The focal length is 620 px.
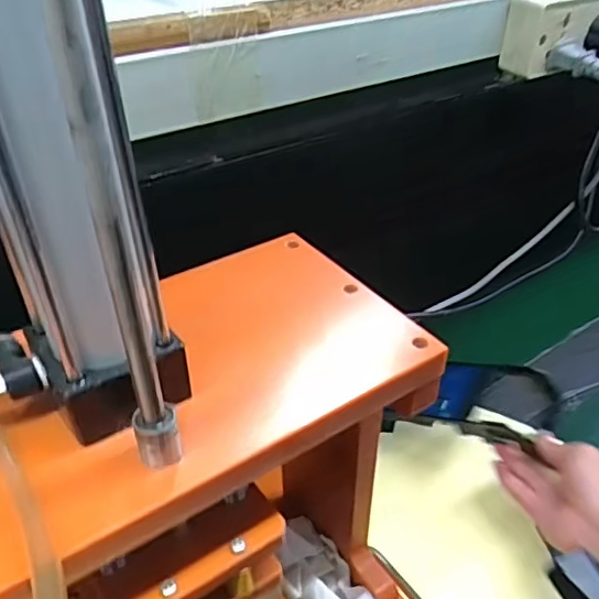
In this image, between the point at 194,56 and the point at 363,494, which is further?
the point at 363,494

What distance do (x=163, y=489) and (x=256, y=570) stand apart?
80 millimetres

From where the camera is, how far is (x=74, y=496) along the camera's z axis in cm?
20.9

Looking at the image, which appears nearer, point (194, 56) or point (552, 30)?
point (194, 56)

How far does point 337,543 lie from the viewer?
41.8 cm

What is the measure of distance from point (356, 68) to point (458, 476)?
1.432 ft

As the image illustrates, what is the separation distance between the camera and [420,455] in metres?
0.682

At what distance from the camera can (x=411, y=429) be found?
687 millimetres

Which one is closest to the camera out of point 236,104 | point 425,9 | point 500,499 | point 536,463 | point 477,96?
point 236,104

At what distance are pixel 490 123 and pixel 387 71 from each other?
1563 millimetres

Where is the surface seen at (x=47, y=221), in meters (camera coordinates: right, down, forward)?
(-0.073, -0.022, 0.189)

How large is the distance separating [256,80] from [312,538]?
0.990 ft

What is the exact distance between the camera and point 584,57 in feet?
1.451

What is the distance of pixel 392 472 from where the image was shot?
0.703 metres

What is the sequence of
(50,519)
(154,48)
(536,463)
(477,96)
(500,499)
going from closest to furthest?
1. (50,519)
2. (154,48)
3. (536,463)
4. (500,499)
5. (477,96)

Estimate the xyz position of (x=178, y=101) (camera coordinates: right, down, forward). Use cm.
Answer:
(-6.3, -10.4, 34.1)

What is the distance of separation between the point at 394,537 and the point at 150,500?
551mm

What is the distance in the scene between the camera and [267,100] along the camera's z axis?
372mm

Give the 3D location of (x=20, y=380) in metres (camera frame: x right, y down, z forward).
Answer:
(-0.100, 0.029, 0.229)

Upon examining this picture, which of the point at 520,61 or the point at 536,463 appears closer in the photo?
the point at 520,61

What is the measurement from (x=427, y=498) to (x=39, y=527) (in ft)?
1.814

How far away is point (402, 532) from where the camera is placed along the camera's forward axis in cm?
69.1

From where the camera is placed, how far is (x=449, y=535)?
65.8 cm
